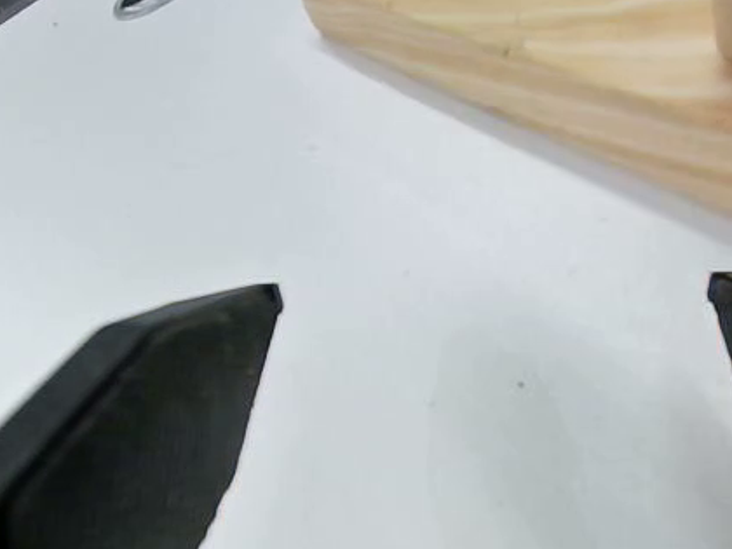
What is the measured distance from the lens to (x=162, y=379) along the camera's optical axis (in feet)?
0.235

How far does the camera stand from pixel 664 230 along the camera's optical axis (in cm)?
12.9

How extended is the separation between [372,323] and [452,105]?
0.090m

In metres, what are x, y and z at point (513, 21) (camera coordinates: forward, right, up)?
(0.163, 0.047, 0.081)

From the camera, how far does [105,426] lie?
6.3cm

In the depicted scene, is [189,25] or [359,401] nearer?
[359,401]

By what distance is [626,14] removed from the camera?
145 millimetres

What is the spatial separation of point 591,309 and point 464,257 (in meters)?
0.040

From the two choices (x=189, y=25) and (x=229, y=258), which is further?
(x=189, y=25)

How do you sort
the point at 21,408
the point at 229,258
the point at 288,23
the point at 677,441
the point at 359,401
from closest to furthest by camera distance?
the point at 21,408
the point at 677,441
the point at 359,401
the point at 229,258
the point at 288,23

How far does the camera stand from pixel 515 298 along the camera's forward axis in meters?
0.138

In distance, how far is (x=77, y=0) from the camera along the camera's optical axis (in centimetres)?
38.6

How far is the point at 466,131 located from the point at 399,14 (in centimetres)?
5.0

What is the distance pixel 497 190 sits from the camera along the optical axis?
16.1cm

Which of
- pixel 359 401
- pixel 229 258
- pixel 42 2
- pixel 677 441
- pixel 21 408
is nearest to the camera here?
pixel 21 408

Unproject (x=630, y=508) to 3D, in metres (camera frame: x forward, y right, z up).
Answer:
(0.100, 0.053, -0.048)

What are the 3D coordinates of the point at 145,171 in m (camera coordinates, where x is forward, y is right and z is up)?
(0.239, -0.089, 0.043)

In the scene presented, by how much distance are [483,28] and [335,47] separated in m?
0.092

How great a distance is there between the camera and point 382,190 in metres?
0.181

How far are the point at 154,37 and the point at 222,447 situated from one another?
291mm

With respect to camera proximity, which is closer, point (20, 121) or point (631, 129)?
point (631, 129)

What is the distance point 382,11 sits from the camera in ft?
0.647

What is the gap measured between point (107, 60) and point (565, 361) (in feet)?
0.991
